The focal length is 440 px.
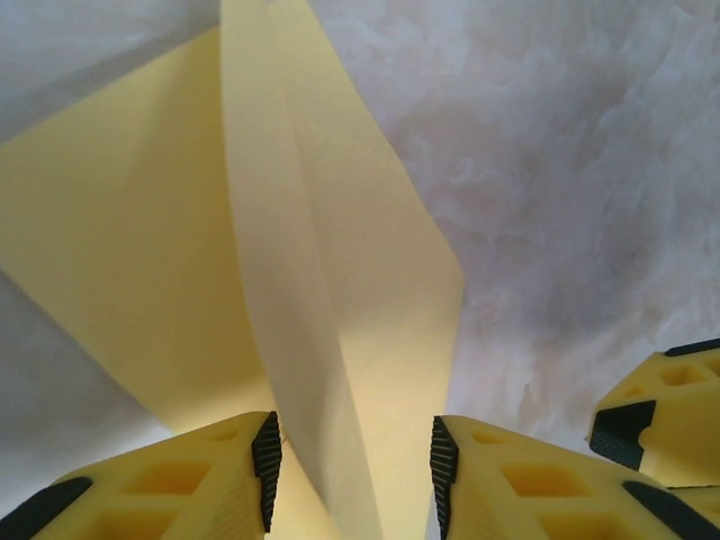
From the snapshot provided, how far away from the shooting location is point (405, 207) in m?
0.142

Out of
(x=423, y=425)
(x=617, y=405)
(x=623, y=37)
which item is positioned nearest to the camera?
(x=617, y=405)

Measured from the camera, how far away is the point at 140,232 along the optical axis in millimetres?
103

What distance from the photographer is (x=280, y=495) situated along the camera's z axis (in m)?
0.129

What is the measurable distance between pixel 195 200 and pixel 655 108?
22.4 centimetres

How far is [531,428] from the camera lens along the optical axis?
0.188 m

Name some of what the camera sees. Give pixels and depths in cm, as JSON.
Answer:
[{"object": "paper", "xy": [371, 293], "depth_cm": 13.8}]

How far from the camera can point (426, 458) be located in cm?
15.8

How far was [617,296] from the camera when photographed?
21.3cm

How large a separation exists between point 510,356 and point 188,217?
0.433 feet

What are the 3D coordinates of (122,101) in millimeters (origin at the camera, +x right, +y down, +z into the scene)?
(-52, -39, 98)

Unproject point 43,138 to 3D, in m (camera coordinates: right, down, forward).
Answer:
(-0.065, -0.028, 0.092)

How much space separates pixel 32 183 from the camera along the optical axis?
0.300ft

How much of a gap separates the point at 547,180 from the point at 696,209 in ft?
0.446

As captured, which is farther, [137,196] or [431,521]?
[431,521]

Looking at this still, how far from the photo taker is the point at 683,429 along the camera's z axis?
0.122 m

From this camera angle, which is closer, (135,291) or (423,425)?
(135,291)
